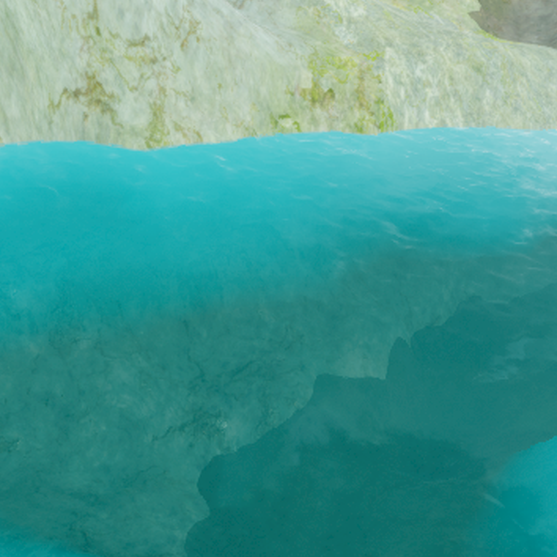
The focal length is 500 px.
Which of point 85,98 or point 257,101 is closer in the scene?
point 85,98

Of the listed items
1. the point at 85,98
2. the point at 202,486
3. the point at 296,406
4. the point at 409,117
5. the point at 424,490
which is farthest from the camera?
the point at 409,117

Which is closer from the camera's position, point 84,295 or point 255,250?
point 84,295

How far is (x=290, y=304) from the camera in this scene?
20.9m

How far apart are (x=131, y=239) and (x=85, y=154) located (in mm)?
4570

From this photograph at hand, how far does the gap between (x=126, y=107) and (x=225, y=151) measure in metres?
4.38

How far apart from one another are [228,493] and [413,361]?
1027 cm

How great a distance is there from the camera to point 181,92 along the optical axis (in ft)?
74.7

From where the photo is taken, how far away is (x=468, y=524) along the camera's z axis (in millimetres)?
13188

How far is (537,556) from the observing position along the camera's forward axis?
11.7 meters

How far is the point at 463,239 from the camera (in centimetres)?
2581

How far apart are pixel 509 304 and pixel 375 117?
12.0m

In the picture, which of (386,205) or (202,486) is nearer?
(202,486)

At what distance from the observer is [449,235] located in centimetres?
2578

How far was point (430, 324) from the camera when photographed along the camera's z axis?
2501 centimetres

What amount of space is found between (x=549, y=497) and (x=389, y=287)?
12913 millimetres

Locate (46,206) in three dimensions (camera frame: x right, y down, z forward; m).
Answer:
(-9.25, -2.78, 20.59)

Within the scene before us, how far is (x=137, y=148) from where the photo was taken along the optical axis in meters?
21.1

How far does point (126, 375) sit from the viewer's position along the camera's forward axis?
17.5 meters

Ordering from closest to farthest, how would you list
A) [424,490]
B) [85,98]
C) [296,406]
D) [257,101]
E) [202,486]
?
[424,490] < [202,486] < [296,406] < [85,98] < [257,101]

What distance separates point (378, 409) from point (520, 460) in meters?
6.45

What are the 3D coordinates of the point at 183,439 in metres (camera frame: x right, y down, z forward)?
(-3.37, 5.78, 17.58)

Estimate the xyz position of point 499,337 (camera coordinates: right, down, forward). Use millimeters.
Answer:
(11402, 3101, 25538)
